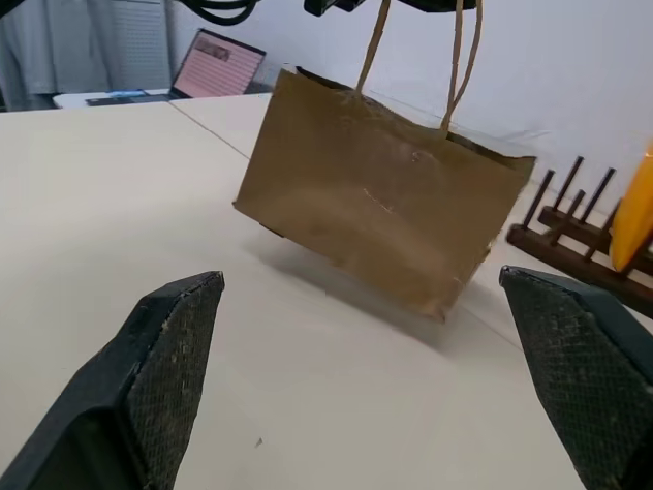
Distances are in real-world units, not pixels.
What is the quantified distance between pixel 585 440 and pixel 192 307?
7.6cm

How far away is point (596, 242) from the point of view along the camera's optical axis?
0.429m

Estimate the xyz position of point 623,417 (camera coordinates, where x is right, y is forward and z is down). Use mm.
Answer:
(45, 62, 26)

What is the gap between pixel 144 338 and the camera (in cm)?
6.6

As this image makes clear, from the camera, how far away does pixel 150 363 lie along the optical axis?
63mm

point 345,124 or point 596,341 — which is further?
point 345,124

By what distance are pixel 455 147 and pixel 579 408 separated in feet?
0.731

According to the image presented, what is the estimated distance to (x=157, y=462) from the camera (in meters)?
0.066

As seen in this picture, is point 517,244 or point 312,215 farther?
point 517,244

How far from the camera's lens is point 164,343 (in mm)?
69

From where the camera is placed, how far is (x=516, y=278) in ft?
0.315

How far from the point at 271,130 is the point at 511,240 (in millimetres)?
302

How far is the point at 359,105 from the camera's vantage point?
285 mm

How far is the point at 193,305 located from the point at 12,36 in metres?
1.471

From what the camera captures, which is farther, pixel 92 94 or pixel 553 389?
pixel 92 94

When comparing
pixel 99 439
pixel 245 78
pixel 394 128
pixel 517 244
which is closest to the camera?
pixel 99 439

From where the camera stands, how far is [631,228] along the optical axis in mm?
361

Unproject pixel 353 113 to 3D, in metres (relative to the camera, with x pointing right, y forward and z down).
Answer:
(0.019, 0.287, -0.093)

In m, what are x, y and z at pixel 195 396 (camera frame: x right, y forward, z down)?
(-0.027, 0.083, 0.031)

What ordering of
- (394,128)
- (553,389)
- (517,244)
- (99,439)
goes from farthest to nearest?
(517,244)
(394,128)
(553,389)
(99,439)

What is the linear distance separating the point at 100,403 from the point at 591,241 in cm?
51.2

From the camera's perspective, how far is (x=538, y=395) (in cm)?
8.7

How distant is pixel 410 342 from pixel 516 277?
0.231m
